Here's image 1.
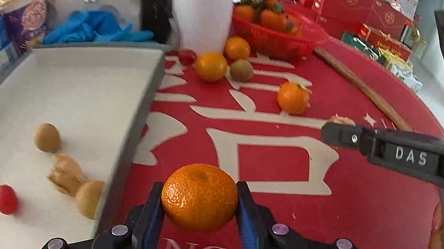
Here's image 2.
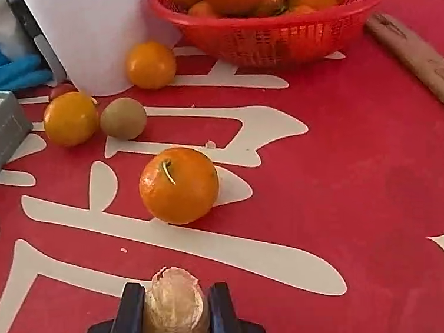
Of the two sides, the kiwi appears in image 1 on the left.
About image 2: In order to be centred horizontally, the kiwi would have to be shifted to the right.
